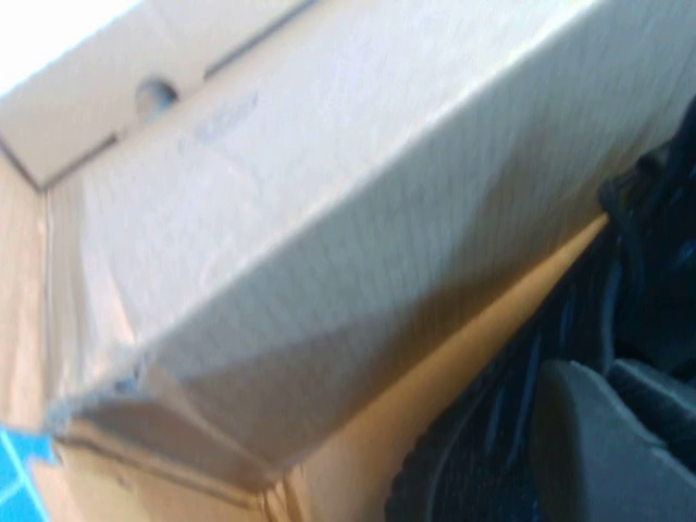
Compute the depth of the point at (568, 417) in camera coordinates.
3.8 in
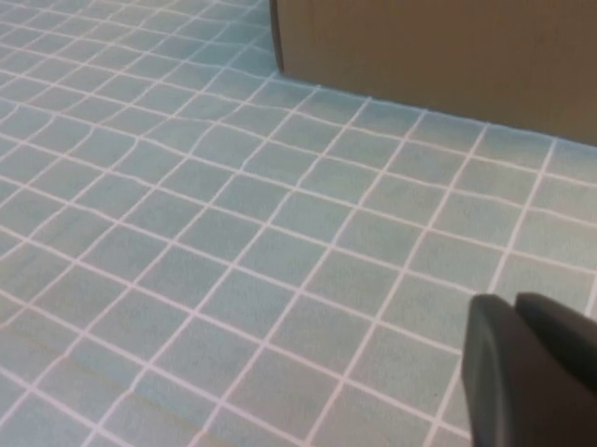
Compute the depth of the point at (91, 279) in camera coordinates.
14.0 in
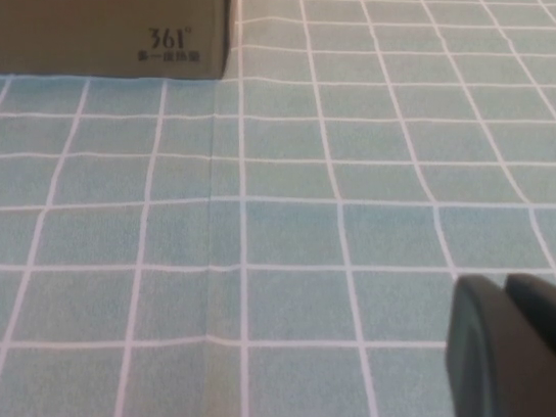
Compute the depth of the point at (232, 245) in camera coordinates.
11.7 in
